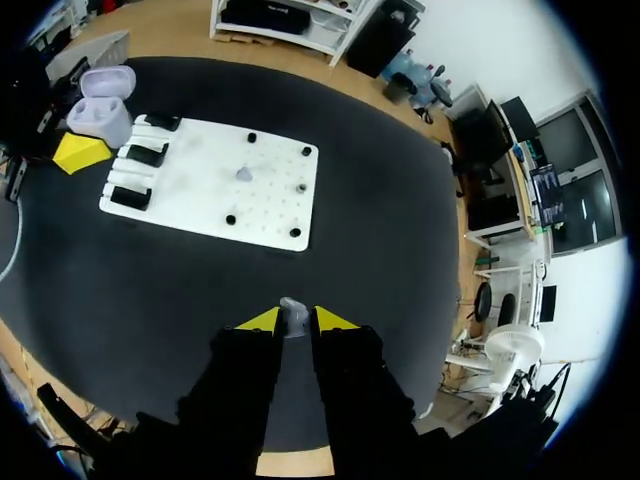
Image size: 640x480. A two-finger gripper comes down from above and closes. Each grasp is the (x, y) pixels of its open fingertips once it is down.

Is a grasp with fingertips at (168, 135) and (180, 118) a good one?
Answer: Yes

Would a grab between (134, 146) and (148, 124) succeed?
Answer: No

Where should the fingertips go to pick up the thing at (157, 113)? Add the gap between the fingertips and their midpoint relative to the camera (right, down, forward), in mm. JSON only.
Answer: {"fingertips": [[157, 135], [170, 114]], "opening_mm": 41, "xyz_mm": [-204, -157, 224]}

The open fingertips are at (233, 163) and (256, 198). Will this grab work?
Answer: Yes

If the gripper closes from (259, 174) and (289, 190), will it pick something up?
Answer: No

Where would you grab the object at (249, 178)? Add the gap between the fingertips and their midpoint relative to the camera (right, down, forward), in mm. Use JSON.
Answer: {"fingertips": [[231, 186], [254, 174]], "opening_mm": 33, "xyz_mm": [-79, -67, 250]}

